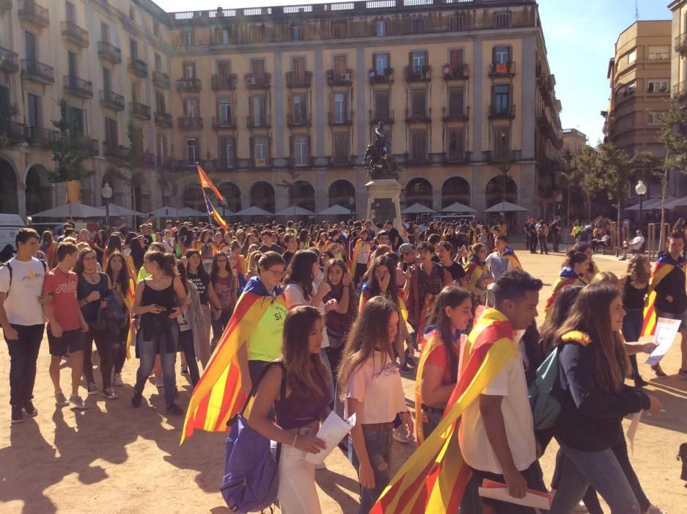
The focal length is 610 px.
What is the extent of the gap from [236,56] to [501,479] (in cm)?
4468

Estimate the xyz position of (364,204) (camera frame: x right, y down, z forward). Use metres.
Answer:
(1.44, -3.68, 43.00)

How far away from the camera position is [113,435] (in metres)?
5.71

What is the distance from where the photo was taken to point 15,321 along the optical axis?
5.87 m

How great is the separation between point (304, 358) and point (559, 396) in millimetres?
1275

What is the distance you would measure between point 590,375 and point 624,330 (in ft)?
14.1

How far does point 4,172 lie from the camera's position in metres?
29.8

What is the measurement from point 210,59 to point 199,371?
135ft

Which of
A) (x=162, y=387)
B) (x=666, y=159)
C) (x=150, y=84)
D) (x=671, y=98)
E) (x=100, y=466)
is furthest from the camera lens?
(x=150, y=84)

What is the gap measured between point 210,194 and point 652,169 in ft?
97.4

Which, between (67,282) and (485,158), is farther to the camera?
(485,158)

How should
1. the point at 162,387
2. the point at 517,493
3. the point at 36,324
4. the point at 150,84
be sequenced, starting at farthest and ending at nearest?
the point at 150,84 → the point at 162,387 → the point at 36,324 → the point at 517,493

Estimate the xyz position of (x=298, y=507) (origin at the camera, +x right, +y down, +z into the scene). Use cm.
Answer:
(-22, 123, 303)

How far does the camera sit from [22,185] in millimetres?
28406

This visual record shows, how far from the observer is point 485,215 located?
138ft

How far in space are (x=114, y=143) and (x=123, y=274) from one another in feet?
102

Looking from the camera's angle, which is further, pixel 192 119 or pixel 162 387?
pixel 192 119

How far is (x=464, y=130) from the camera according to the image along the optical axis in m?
41.9

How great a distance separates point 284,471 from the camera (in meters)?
3.05

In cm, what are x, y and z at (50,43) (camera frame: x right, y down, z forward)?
(-1467, -1068, 3072)

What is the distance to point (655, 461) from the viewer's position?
193 inches

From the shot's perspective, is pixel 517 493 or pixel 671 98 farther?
pixel 671 98

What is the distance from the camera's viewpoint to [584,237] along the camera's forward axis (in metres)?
22.6
